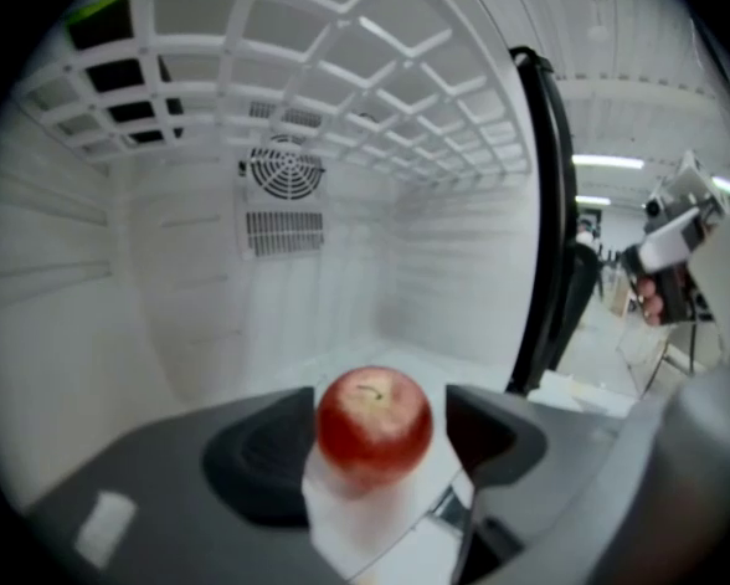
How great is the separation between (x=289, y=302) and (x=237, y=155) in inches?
6.51

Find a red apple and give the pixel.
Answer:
(375,426)

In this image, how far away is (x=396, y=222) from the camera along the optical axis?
11.19 inches

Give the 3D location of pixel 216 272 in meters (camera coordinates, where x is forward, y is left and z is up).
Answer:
(0.158, 0.144, 0.020)

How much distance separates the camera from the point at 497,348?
20.1 centimetres

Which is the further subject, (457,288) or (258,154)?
(457,288)

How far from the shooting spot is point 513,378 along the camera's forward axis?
0.201m

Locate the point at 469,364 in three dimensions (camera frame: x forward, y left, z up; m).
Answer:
(0.230, -0.147, -0.102)

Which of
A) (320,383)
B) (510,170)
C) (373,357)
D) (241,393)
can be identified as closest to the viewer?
(510,170)

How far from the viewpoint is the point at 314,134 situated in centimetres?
11.2

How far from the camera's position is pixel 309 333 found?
0.761ft

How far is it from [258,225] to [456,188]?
0.234 meters

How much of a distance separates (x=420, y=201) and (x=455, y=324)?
0.183 metres

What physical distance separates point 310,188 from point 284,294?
0.127 meters

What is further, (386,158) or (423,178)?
(423,178)

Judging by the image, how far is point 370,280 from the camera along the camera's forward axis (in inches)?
11.03

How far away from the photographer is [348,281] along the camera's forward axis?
10.11 inches

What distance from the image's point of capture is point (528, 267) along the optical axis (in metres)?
0.162
